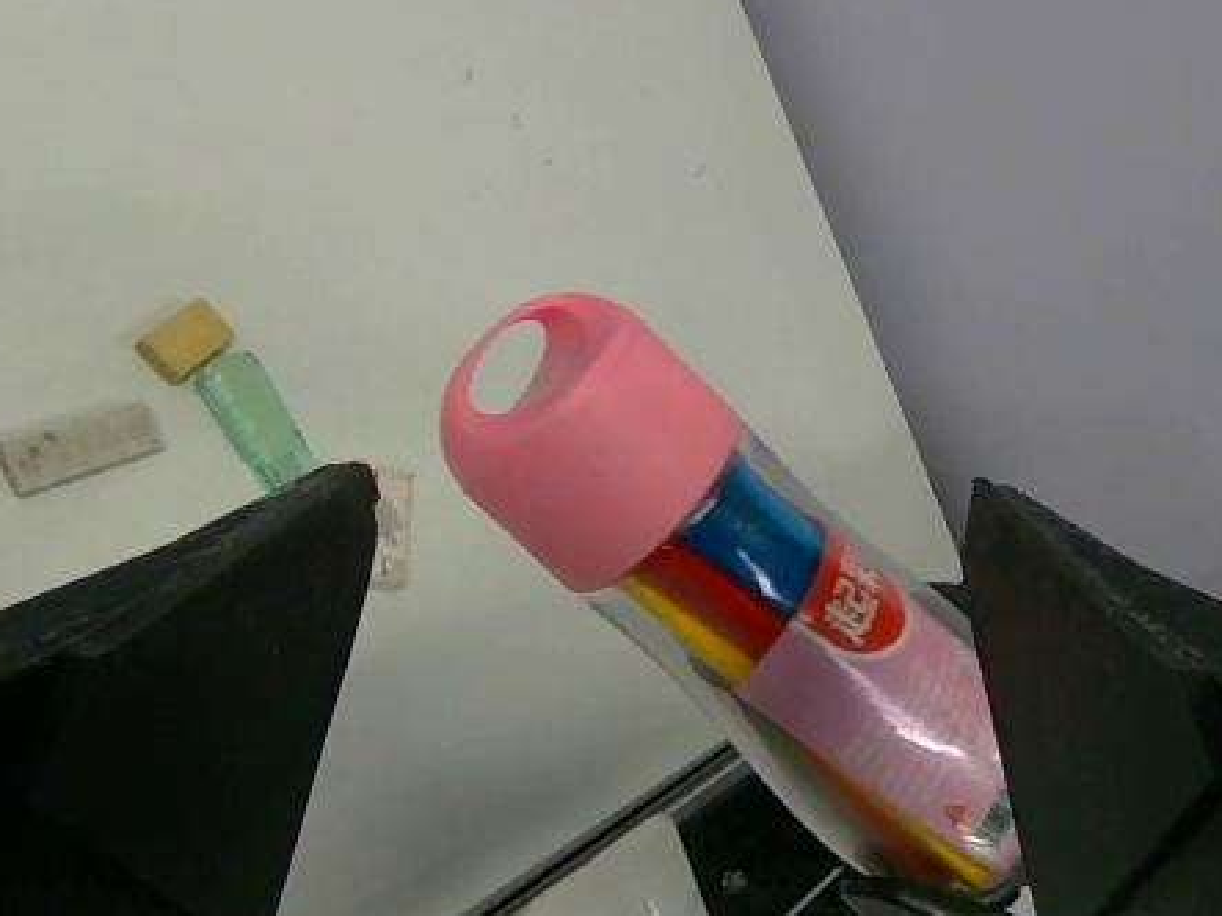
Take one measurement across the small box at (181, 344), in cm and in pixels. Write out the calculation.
Physical size ≈ 3.3 cm
Endpoints: (152, 366), (219, 316)
Size in pixels = √((219 − 152)² + (366 − 316)²) = 84 px
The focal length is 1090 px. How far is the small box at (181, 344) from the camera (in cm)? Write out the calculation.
Depth = focal length × physical size / size in pixels = 1090 × 3.3 / 84 = 42.8 cm
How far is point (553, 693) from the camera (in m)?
0.524
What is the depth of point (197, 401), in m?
0.452
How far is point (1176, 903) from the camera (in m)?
0.080
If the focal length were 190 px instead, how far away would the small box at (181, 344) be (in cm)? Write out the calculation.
Depth = focal length × physical size / size in pixels = 190 × 3.3 / 84 = 7.5 cm
